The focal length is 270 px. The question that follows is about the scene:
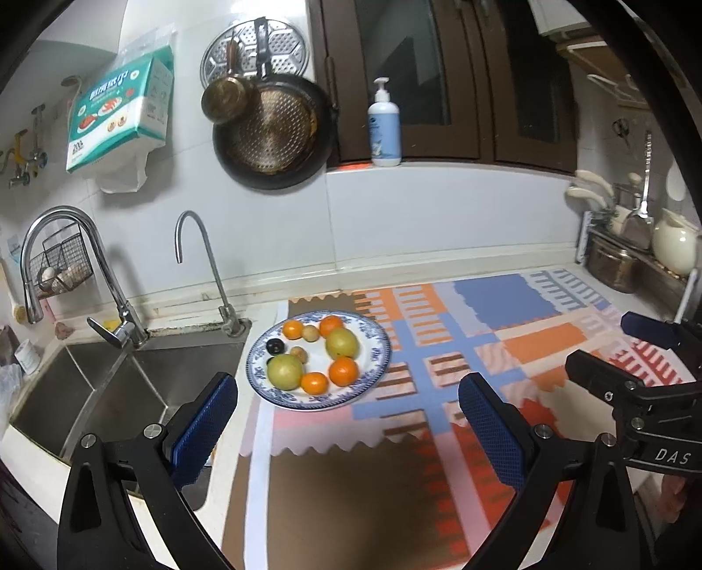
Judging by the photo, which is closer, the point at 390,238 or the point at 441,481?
the point at 441,481

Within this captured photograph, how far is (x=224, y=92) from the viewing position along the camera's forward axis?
0.285 meters

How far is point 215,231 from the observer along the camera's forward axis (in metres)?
0.489

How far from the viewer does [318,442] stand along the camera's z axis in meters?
0.271

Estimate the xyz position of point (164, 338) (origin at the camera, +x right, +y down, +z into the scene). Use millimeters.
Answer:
(-408, 92, 499)

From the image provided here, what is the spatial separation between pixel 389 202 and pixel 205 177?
14.37 inches

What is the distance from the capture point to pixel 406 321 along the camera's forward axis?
0.456 metres

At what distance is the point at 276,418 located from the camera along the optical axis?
30.5 centimetres

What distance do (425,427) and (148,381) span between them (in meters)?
0.480

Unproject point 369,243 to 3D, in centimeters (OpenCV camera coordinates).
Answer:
(4.5, -11.0, 54.0)

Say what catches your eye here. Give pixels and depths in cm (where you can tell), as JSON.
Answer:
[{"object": "dark plum", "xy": [274, 347], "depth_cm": 39.6}, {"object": "pump bottle", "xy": [385, 127], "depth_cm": 42.7}, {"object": "blue-and-white plate", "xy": [376, 368], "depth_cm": 35.0}, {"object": "steel double sink", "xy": [109, 394]}]

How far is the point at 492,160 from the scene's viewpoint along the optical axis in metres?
0.520

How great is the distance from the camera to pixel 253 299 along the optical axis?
1.829 ft

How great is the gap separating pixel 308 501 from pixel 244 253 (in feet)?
1.513

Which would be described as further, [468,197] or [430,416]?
[468,197]

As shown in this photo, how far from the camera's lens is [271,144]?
1.262 feet

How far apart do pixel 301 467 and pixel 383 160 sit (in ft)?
1.674

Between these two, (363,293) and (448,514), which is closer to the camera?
(448,514)
